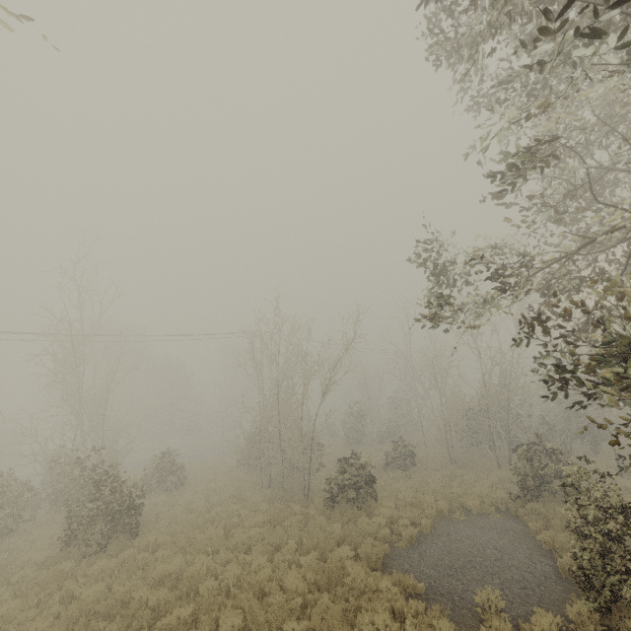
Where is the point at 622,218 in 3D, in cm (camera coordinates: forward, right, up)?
(802, 780, 247)

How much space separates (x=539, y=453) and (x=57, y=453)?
24.4m

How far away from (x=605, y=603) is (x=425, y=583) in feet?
13.3

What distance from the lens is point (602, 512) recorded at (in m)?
6.89

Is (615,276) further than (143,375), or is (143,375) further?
(143,375)

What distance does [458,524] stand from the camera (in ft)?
41.5

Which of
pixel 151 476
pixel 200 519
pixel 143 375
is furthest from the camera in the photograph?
pixel 143 375

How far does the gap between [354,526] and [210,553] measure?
552cm

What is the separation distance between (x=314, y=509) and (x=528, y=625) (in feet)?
29.9

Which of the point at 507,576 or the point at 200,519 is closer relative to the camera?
the point at 507,576

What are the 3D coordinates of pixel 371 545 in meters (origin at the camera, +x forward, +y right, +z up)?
(11.18, 1.97, -8.16)

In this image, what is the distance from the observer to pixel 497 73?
852 centimetres

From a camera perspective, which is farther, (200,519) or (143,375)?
(143,375)

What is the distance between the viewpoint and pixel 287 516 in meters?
13.8

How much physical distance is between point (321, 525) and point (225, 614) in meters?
5.52

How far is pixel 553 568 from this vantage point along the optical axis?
30.1 feet

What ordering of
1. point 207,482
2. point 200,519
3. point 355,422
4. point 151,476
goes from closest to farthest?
point 200,519
point 151,476
point 207,482
point 355,422

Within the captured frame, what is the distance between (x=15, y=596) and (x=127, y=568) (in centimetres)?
345

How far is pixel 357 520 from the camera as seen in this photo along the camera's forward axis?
43.7 ft

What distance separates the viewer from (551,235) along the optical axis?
9.51 meters

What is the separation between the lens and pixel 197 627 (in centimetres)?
777

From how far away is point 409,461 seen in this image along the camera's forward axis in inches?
797
